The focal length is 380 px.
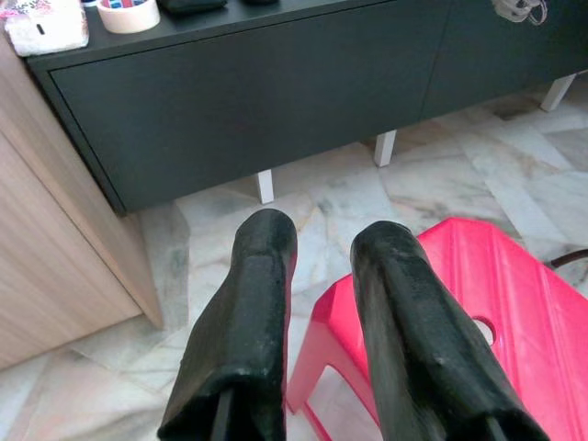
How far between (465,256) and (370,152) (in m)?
0.824

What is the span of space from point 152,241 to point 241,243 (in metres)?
1.000

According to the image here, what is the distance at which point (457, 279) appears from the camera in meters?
0.426

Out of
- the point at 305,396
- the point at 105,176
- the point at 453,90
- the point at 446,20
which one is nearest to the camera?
the point at 305,396

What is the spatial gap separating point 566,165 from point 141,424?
4.469 feet

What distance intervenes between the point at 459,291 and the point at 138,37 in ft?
1.910

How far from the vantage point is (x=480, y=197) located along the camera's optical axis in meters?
1.095

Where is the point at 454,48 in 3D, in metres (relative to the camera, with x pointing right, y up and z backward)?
(0.358, 0.393, -0.855)

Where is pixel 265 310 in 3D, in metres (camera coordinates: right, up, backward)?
(-0.005, -0.015, -0.064)

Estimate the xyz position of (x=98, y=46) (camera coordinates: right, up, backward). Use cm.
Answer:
(-29.7, 26.0, -55.9)

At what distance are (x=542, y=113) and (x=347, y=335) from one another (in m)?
1.378

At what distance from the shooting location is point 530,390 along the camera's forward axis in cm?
34.6

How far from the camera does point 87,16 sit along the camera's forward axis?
616mm

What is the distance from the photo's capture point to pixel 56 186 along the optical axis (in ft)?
1.659

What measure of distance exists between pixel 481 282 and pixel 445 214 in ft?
2.210

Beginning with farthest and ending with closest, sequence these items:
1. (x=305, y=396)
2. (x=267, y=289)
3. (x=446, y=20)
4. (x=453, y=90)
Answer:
(x=453, y=90), (x=446, y=20), (x=305, y=396), (x=267, y=289)

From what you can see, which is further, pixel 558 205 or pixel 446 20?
pixel 558 205

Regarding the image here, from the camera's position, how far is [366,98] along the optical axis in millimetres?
856

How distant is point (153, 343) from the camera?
2.732 ft

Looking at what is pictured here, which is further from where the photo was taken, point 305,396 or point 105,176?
point 105,176

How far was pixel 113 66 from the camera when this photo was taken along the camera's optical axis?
0.580 meters

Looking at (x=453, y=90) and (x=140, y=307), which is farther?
(x=453, y=90)

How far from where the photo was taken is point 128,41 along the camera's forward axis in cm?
57.0
